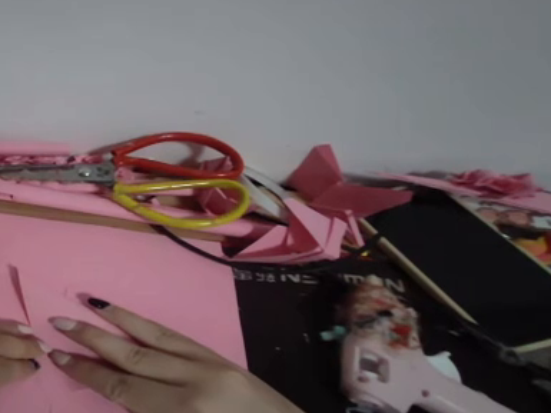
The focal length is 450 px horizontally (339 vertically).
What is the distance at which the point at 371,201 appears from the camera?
43.5 centimetres

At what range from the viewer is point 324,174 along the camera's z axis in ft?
1.452

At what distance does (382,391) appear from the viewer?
1.074ft

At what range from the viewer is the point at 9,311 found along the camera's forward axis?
24.6 cm

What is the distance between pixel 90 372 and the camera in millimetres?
236

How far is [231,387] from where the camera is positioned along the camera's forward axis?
23.6 cm

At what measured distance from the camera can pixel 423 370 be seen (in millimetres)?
353
